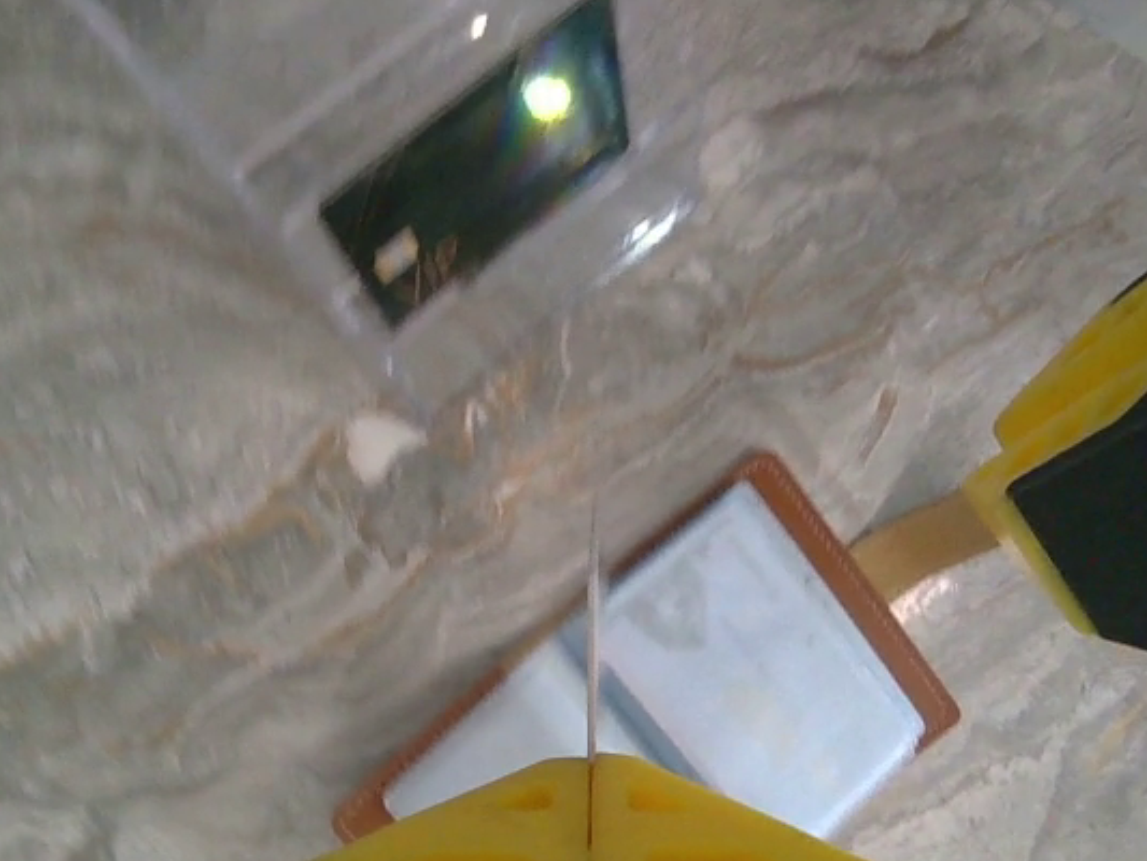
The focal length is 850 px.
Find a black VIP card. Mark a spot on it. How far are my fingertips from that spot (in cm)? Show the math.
Where the fingertips would meet: pixel (588, 807), depth ≈ 9.3 cm
Black VIP card: pixel (440, 207), depth ≈ 20.2 cm
Ahead = object depth − fingertip depth = 20.2 − 9.3 = 10.9 cm
Right of the fingertips ≈ -3.4 cm
Down from the fingertips ≈ -10.3 cm
Straight-line distance = √(ahead² + right² + down²) = √(10.9² + (-3.4)² + (-10.3)²) = 15.4 cm
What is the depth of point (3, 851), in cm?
21.5
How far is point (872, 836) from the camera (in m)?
0.257
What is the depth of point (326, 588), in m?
0.229
